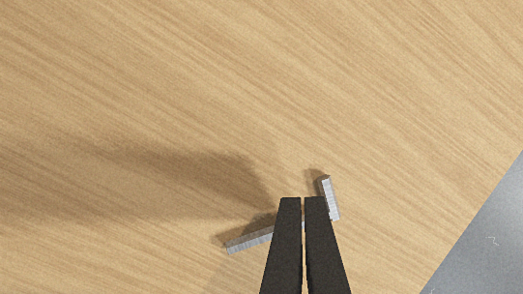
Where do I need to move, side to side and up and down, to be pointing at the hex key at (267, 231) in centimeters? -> Just 1.4 cm left and 1.1 cm down.
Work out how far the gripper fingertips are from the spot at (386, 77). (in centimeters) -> Around 6.5 cm to the spot at (386, 77).
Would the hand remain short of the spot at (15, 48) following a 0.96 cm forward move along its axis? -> Yes.
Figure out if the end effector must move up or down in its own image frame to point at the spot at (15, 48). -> Up, toward the spot at (15, 48).
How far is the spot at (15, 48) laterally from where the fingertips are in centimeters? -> Just about 9.3 cm left.
